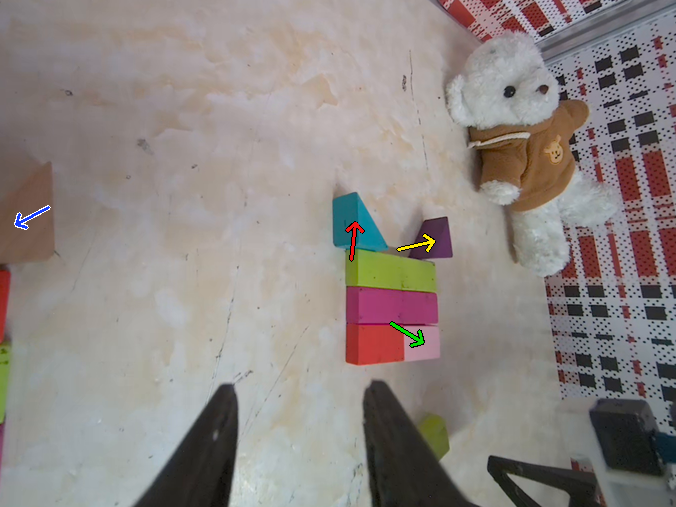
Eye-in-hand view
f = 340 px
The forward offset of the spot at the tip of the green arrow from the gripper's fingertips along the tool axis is 0.176 m.
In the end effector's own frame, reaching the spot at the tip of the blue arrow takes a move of 0.119 m to the left, 0.018 m up and 0.062 m forward.
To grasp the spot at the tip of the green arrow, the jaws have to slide right.
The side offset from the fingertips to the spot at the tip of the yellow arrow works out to 0.139 m to the right.
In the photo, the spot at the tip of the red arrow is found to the right of the gripper.
